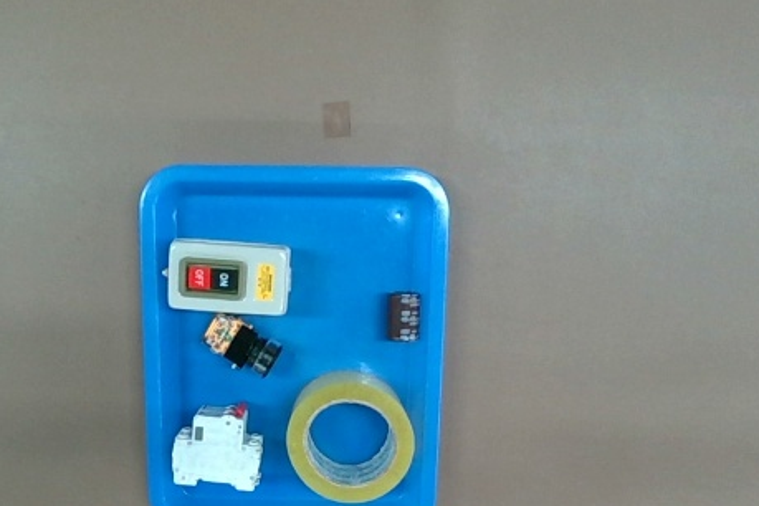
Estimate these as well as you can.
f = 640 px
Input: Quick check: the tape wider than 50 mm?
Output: yes
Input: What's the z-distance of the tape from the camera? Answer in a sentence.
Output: Measured from the camera, the tape is 554 mm away.
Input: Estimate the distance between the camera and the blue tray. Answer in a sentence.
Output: The distance from the camera to the blue tray is 572 mm.
